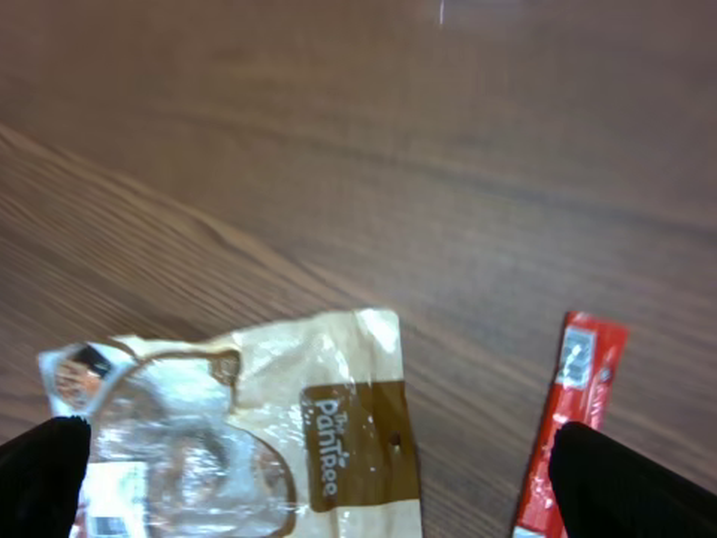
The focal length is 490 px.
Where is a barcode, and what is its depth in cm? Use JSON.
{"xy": [580, 338], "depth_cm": 27.7}
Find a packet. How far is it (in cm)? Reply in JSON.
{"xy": [254, 443], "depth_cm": 28.7}
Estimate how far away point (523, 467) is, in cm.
27.8
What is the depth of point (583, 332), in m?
0.278
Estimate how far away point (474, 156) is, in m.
0.312
